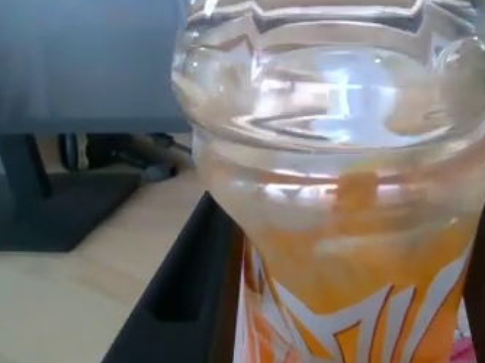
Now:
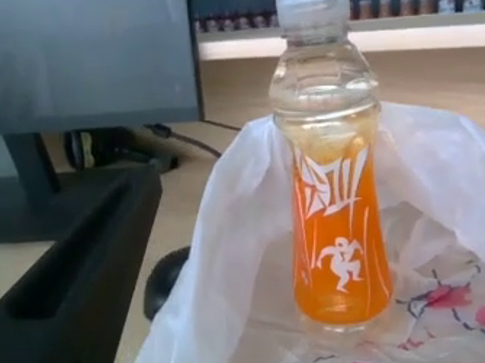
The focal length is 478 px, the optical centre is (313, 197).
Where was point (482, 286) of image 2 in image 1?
out of view
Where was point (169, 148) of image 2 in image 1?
[168, 157]
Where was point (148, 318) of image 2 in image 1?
hidden
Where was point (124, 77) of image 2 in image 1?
[128, 82]
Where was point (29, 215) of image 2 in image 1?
[16, 221]
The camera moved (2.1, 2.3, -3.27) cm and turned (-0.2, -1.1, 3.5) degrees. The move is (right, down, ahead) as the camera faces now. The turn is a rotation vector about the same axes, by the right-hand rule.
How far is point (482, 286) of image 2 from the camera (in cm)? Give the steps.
In image 1: out of view, so can't triangulate
Depth: about 36.6 cm
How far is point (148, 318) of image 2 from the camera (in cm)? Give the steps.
In image 1: hidden, so can't triangulate
Depth: about 38.0 cm
